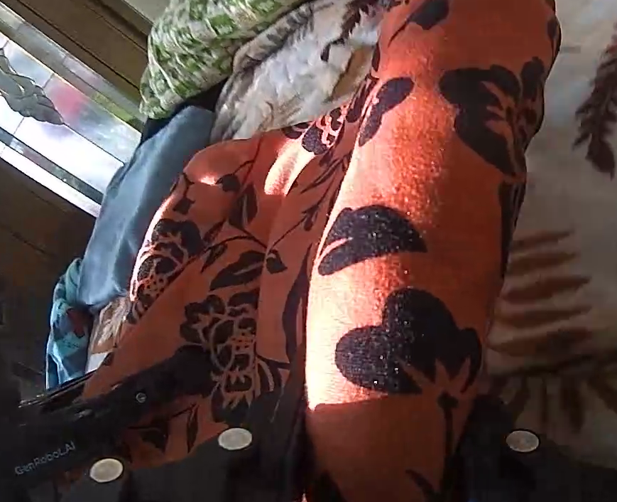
### What distance is the spot at pixel (84, 62) from the camera at? A rough figure will do. Don't use digits.
One hundred ten centimetres

### What distance is the spot at pixel (593, 493) from the camera at? A rough figure will do. Don't use digits.
Six centimetres

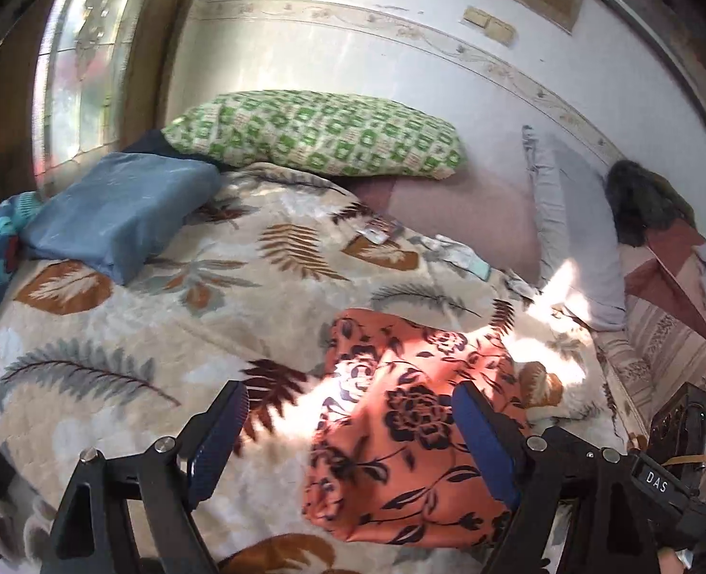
### What distance is the spot at pixel (417, 397) from the camera at? A rough figure will do. Don't use digits.
Twenty-six centimetres

### What distance is the spot at pixel (171, 125) from the camera at? A rough figure will do. Don't use digits.
Forty-eight centimetres

